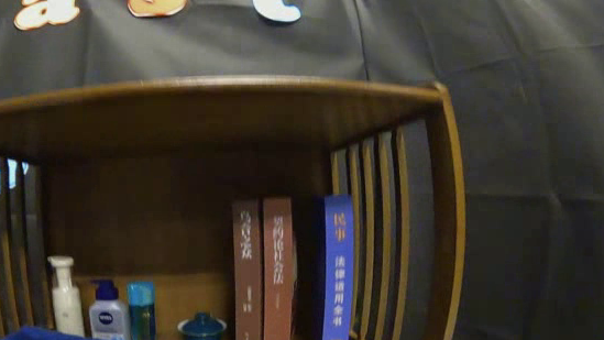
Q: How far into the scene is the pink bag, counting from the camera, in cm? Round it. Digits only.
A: No pink bag in view
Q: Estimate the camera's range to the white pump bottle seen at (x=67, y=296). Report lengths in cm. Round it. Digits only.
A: 41
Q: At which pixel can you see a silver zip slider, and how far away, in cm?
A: Not found
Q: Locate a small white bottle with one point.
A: (x=108, y=314)
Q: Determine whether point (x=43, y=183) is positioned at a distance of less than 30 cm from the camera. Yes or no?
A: No
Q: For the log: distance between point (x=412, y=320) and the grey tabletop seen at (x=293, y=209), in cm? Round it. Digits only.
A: Can't see any grey tabletop
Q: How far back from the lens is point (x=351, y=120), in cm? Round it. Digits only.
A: 44
